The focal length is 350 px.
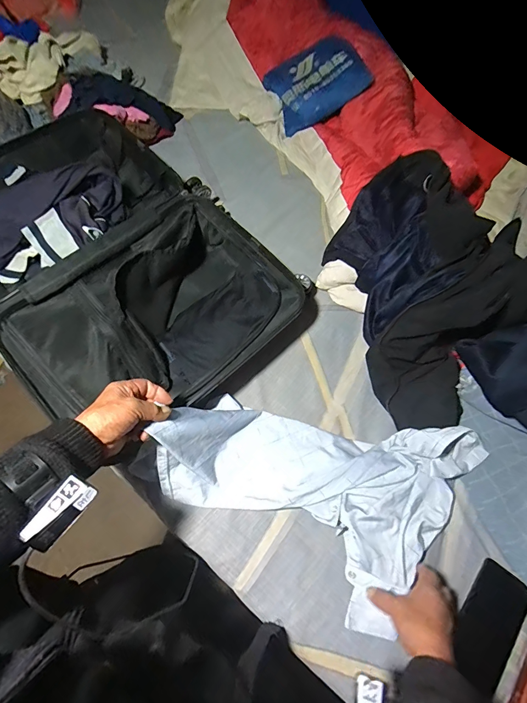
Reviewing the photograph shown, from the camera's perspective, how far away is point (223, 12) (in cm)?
106.6

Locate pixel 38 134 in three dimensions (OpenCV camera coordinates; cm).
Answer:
(-53.0, -50.9, 82.2)

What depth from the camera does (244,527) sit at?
0.594 m

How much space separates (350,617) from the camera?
53.2 cm

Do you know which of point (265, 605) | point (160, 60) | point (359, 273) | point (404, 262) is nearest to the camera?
point (265, 605)

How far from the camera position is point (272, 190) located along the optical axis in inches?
36.39

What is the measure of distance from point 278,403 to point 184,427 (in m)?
0.225

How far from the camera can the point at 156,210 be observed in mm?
741

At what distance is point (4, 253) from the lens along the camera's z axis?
0.751 metres

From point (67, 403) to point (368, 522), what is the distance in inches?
21.13

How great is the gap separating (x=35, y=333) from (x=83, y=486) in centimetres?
41.0

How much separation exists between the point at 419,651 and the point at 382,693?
0.069 metres

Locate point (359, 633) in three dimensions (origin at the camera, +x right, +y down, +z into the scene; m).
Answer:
(0.145, 0.425, 0.527)

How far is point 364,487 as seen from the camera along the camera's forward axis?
0.597 m

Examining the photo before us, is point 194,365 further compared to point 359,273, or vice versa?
point 359,273

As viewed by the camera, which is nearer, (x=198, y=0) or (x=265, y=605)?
(x=265, y=605)

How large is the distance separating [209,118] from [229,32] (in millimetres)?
270

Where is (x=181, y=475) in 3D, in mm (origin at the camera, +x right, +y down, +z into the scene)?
(-138, 208, 587)

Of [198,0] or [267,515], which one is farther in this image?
[198,0]

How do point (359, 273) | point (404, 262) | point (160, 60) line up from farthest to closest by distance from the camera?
point (160, 60), point (359, 273), point (404, 262)

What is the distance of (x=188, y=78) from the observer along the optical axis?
1.069 meters

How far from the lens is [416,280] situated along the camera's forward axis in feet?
2.040

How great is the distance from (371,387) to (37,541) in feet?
1.913
